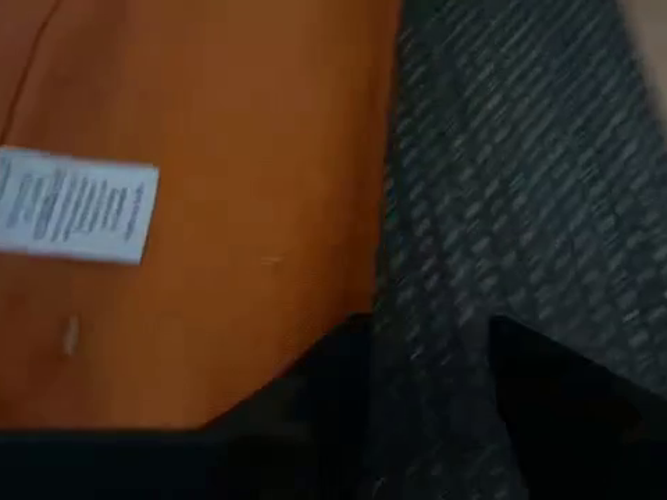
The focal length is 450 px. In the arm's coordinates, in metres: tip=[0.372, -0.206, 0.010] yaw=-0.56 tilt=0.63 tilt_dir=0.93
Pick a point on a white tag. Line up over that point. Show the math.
White tag: at (66, 207)
Where the gripper would land: (424, 336)
Gap right in the image ≈ -0.099 m
Gap up in the image ≈ 0.035 m
Image right, in the arm's axes = (cos(yaw), sin(yaw)) = (cos(-0.56), sin(-0.56)) = (0.847, -0.531)
Image up, in the arm's axes = (-sin(yaw), cos(yaw)) = (0.531, 0.847)
Move = gap right × image right + gap up × image up = -0.099 × (0.847, -0.531) + 0.035 × (0.531, 0.847) = (-0.065, 0.082) m
Goal = tip + move = (0.372, -0.206) + (-0.065, 0.082) = (0.307, -0.124) m
Length of the move = √((-0.065)² + 0.082²) = 0.105 m
Lined up to begin with (within 0.02 m)? 0.105 ≥ 0.02, so no
